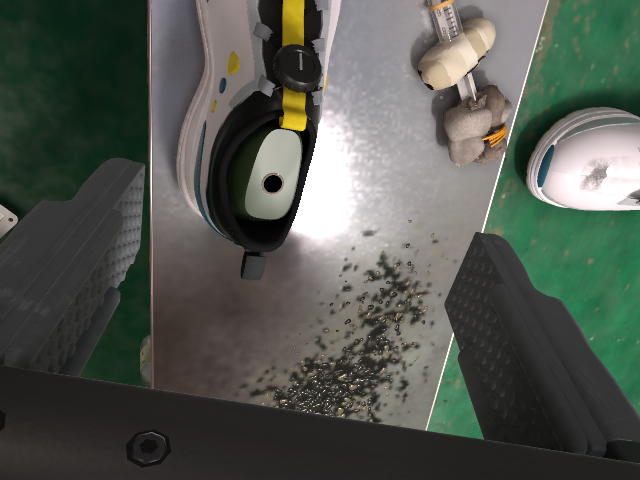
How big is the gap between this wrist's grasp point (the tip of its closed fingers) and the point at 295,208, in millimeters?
139

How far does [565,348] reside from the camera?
0.358ft

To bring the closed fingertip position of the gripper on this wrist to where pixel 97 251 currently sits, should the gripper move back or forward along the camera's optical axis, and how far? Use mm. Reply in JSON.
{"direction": "back", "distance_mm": 49}

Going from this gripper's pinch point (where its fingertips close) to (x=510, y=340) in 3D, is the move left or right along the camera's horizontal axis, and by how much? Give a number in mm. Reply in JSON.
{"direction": "right", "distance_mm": 46}

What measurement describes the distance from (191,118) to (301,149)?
0.316 feet

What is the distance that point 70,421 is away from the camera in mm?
58

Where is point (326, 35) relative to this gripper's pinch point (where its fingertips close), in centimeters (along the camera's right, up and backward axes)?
(0.7, 10.6, -11.6)

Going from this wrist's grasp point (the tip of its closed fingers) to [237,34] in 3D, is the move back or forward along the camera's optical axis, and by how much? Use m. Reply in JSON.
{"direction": "forward", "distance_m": 0.107}

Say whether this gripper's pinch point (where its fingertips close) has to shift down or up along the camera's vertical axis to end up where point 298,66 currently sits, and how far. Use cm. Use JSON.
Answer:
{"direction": "up", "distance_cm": 7.9}

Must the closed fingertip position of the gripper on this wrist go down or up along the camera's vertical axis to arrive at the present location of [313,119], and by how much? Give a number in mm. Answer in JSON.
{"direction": "up", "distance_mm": 59}

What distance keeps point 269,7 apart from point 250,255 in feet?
0.414

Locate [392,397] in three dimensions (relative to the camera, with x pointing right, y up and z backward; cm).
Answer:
(7.2, -15.7, -51.6)

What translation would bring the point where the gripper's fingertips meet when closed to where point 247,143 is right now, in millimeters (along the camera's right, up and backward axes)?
(-33, 49, -110)

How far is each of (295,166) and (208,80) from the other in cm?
9.0

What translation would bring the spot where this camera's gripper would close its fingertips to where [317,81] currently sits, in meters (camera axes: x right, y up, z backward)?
(0.003, 0.073, -0.087)

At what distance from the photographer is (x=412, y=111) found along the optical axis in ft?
1.266

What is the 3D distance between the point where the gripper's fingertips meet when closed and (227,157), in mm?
132

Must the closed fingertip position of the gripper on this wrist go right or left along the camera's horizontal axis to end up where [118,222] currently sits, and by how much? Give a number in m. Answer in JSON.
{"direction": "left", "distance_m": 0.041}

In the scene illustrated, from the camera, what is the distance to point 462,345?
14.5cm

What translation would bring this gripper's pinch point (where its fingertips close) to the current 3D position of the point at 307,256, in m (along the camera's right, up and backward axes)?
(-0.006, -0.013, -0.260)
